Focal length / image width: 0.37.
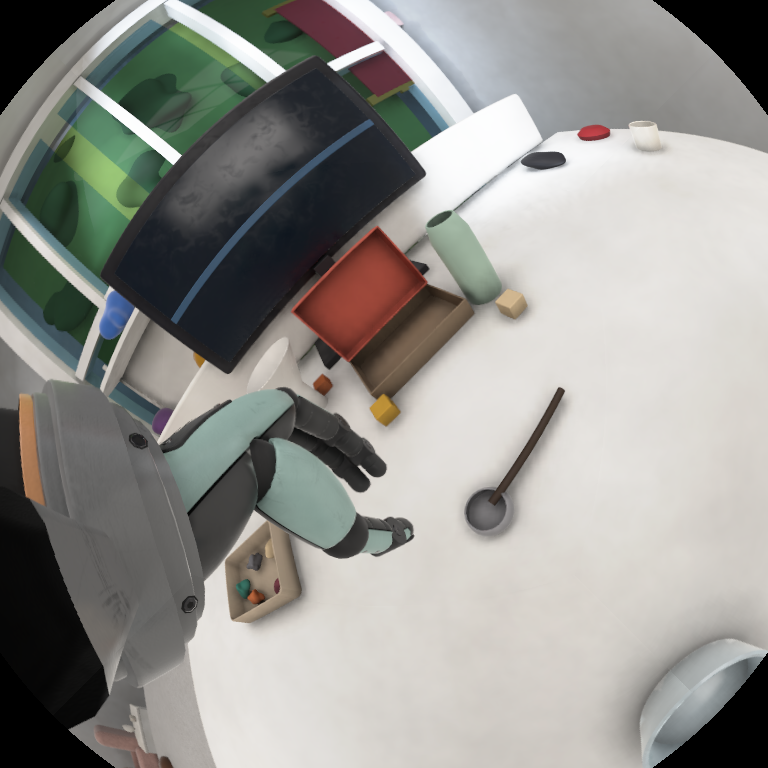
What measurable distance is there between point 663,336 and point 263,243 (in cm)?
59.6

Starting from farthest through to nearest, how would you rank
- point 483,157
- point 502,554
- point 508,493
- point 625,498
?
1. point 483,157
2. point 508,493
3. point 502,554
4. point 625,498

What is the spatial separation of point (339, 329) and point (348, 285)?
0.072m

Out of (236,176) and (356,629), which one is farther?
(236,176)

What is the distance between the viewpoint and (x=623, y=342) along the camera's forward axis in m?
0.207

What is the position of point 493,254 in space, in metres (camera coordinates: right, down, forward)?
(0.183, -0.217, 0.414)

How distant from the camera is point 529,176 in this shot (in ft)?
1.608

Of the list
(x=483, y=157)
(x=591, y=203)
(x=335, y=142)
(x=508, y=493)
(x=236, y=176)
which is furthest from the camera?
(x=483, y=157)

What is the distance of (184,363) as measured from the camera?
949 millimetres

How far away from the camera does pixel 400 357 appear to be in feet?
1.366

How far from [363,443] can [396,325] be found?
0.340 m

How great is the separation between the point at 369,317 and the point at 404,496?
284mm

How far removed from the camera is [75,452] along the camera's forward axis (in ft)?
0.068

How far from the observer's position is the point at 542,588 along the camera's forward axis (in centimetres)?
15.3

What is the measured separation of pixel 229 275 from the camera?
1.450 feet

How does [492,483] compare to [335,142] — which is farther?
[335,142]

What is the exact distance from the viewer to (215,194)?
356 millimetres

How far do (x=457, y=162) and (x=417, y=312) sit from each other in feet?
1.457

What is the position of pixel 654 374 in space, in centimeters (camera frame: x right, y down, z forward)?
(24.4, -0.9, 17.2)

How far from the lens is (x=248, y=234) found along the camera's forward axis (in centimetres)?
42.0

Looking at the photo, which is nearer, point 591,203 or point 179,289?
point 591,203

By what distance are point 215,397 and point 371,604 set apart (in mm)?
569

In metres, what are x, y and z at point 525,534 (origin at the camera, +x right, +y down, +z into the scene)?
(0.116, 0.123, 0.188)
